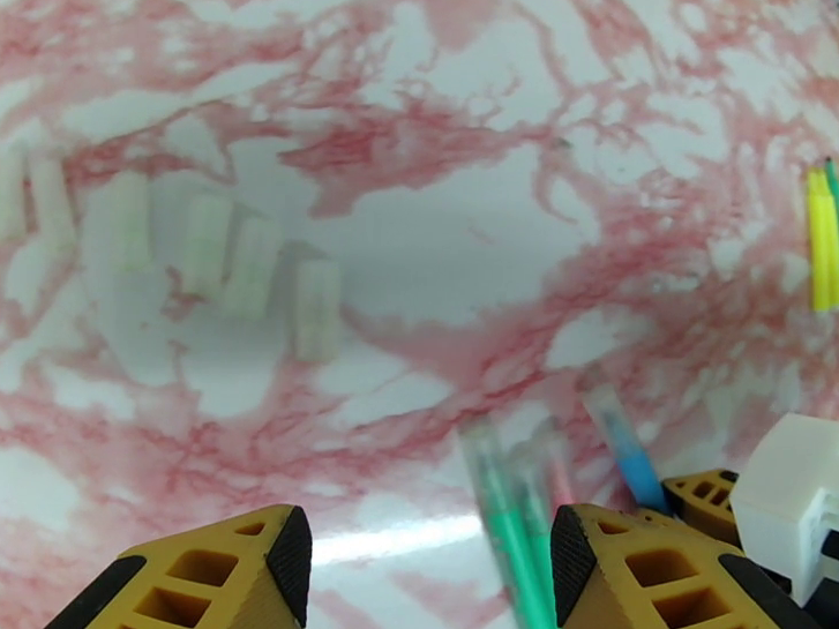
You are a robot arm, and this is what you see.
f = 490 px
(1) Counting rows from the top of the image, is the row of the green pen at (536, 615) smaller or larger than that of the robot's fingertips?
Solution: Larger
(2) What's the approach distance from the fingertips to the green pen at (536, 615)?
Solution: Around 3.9 centimeters
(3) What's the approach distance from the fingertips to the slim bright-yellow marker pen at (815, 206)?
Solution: Around 23.1 centimeters
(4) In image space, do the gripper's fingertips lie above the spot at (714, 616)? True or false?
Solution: True
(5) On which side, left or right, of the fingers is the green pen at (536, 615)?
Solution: Right
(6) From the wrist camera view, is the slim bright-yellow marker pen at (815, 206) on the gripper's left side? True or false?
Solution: False
